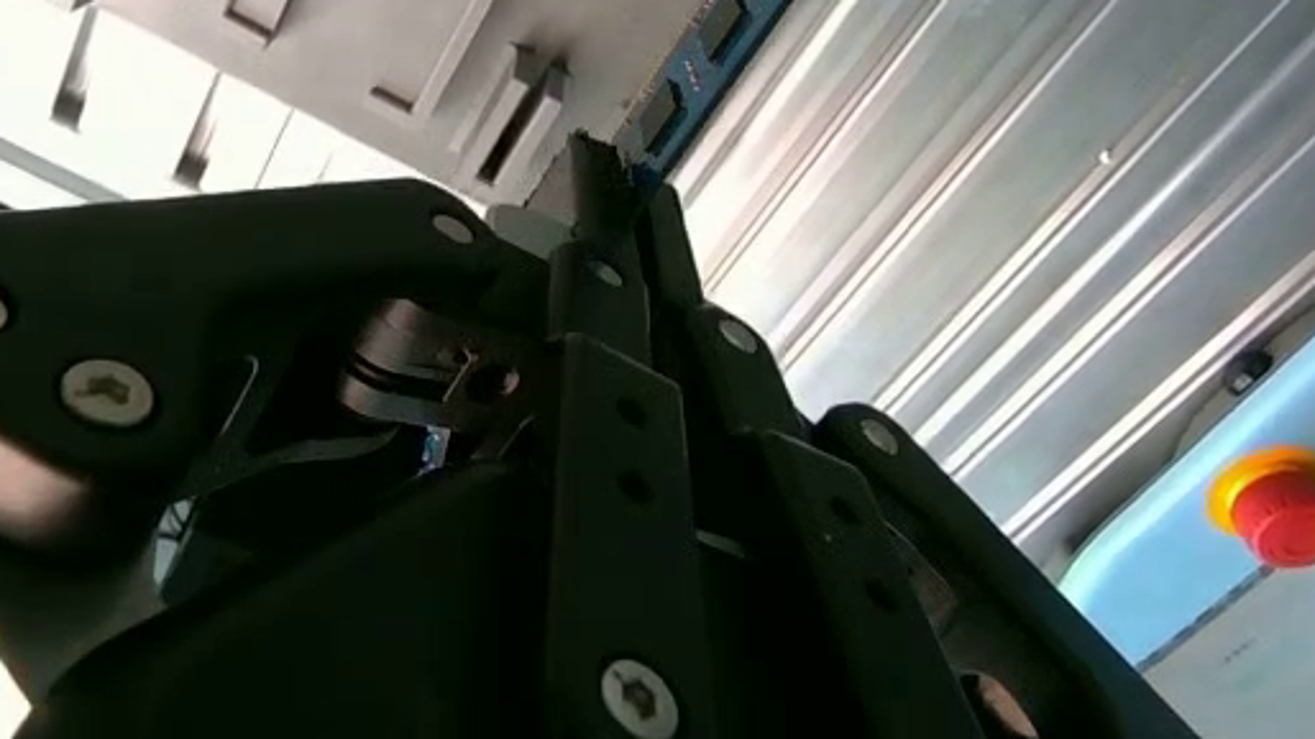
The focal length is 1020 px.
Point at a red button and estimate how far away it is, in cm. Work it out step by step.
Pixel: (1293, 520)
Edges: (1293, 471), (1293, 566)
Size in pixels = 566 - 471 = 95 px
Real size ≈ 2.9 cm
Distance = focal length · real size / size in pixels = 1020 · 2.9 / 95 = 31.1 cm
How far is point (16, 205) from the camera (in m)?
0.323
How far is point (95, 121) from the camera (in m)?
0.309
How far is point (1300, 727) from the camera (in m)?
0.379
